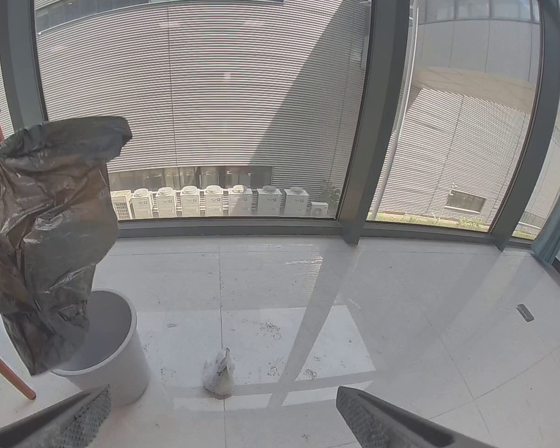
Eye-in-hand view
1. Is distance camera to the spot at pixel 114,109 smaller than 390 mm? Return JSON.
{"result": false}
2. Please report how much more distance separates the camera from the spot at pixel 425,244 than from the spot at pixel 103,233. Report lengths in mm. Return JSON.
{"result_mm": 1035}
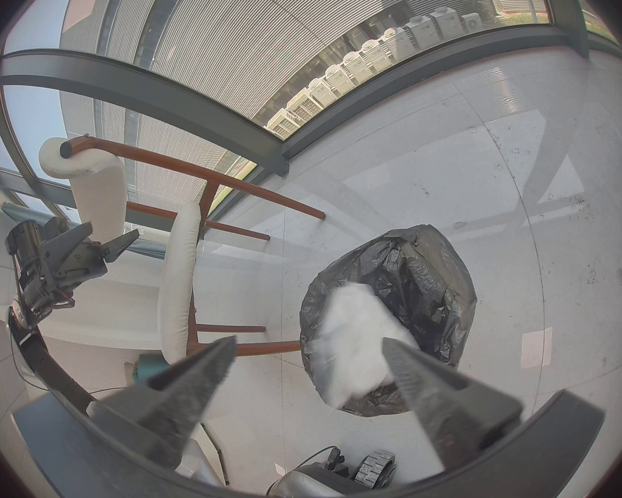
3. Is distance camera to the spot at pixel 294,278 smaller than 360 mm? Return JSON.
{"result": false}
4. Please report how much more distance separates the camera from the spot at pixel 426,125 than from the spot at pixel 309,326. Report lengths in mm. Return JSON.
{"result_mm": 134}
